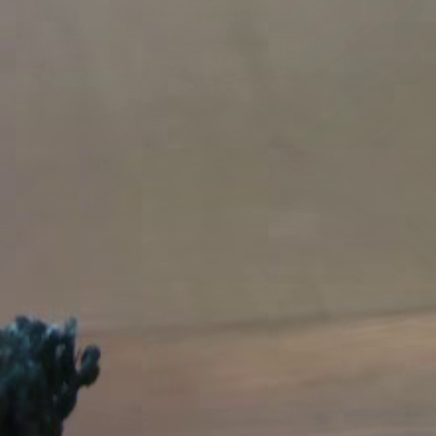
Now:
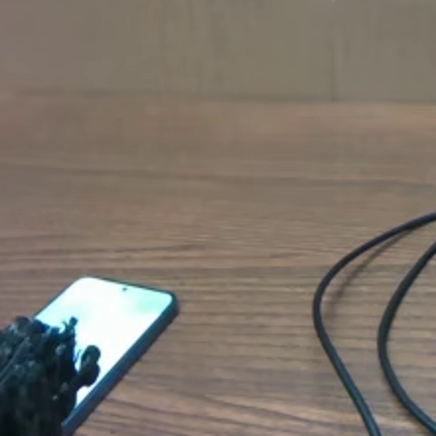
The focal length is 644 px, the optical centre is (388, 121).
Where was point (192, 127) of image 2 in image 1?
[180, 387]
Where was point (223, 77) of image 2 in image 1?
[206, 311]
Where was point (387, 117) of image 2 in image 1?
[381, 343]
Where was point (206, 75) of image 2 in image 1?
[188, 311]
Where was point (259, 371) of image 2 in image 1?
out of view
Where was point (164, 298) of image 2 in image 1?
out of view
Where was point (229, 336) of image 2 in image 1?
out of view
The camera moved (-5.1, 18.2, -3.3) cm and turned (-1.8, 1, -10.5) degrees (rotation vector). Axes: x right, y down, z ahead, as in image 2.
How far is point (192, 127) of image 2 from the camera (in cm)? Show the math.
In image 1: (180, 387)
Lens distortion: small
Without the rotation = (180, 387) rotated by (1.8, -1, 10.5) degrees = (127, 322)
Shift in y = 322 - 127 = 195 px
Pixels from centre = 322 - 121 = 201 px
Depth = (focal length * move down - pixels from centre * move ahead) / shift = (644 * 18.2 - 201 * (-3.3)) / 195 = (11720.8 - (-663.3)) / 195 = 12384.1 / 195 = 63.5 cm
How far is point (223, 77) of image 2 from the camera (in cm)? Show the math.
In image 1: (206, 311)
Lens distortion: small
Without the rotation = (206, 311) rotated by (1.8, -1, 10.5) degrees = (166, 253)
Shift in y = 253 - 77 = 176 px
Pixels from centre = 253 - 121 = 132 px
Depth = (focal length * move down - pixels from centre * move ahead) / shift = (644 * 18.2 - 132 * (-3.3)) / 176 = (11720.8 - (-435.6)) / 176 = 12156.4 / 176 = 69.1 cm
